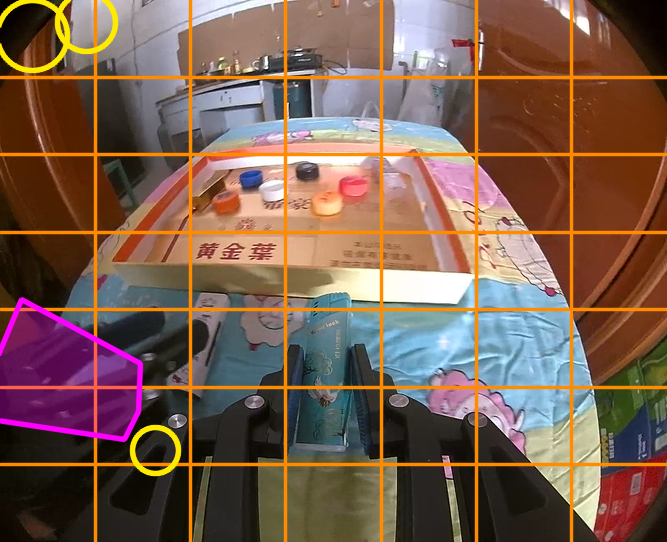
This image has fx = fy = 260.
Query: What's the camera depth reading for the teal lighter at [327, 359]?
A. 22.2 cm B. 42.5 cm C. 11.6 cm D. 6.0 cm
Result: C
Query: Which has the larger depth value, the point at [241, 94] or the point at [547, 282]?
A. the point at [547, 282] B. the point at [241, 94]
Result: B
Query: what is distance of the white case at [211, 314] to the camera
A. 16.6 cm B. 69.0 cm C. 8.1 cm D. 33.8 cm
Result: A
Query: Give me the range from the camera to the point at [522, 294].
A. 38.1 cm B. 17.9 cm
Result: B
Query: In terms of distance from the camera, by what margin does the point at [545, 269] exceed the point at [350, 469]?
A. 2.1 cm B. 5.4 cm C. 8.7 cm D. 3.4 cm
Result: C
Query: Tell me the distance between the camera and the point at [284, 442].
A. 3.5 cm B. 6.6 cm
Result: B
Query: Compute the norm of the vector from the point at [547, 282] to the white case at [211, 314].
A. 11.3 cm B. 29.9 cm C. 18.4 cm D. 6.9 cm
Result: B
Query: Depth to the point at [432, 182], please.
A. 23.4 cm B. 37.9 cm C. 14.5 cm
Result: A
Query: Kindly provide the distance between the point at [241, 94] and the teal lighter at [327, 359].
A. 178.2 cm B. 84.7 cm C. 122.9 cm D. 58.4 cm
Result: A
